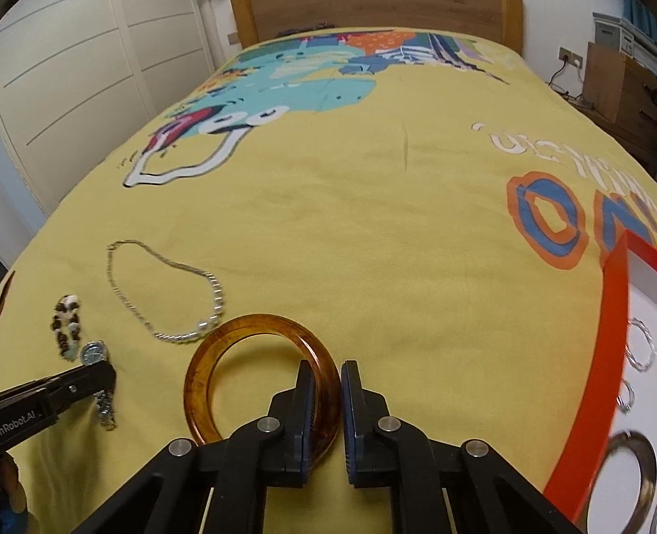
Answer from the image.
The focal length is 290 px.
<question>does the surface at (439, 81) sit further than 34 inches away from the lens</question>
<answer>no</answer>
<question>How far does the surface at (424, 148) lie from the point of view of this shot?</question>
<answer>roughly 9.8 inches</answer>
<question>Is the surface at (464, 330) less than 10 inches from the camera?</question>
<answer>yes</answer>
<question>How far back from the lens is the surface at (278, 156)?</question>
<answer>roughly 10.7 inches</answer>
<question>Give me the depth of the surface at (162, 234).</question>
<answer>roughly 8.9 inches</answer>
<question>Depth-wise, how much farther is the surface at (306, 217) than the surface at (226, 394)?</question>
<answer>roughly 2.9 inches</answer>
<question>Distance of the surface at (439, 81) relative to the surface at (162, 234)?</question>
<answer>roughly 23.0 inches</answer>
